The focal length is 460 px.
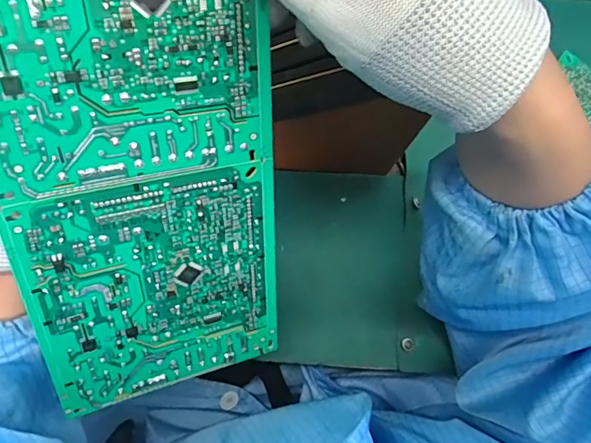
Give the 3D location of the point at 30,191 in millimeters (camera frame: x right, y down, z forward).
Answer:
(-117, -14, 205)

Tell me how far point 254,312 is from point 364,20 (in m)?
0.20

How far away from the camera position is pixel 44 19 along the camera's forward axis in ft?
0.56

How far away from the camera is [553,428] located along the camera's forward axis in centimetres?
25.9

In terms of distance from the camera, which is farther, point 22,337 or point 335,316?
point 335,316

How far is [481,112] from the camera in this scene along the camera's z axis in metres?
0.16

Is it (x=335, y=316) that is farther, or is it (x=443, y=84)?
(x=335, y=316)

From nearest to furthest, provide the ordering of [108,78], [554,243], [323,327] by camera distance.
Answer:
[108,78], [554,243], [323,327]

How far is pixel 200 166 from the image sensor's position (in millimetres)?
230

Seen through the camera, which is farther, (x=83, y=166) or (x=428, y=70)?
(x=83, y=166)

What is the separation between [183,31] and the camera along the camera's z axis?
0.19m

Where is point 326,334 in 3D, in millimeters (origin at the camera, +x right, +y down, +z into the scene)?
(24, 86, 369)

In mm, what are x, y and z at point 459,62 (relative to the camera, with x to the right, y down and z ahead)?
(55, -53, 149)

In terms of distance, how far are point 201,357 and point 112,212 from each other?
0.394 feet

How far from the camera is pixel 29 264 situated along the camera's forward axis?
0.730ft

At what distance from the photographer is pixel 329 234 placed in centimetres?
37.8

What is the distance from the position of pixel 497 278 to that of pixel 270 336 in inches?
5.98

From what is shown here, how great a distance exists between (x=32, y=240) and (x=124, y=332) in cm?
7.7

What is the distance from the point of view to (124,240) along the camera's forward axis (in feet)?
0.77

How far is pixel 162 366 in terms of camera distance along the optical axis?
29.3cm

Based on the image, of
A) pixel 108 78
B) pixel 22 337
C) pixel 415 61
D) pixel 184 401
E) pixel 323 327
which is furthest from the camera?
pixel 184 401

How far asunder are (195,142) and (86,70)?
0.190 feet

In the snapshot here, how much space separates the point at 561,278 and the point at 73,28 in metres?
0.24
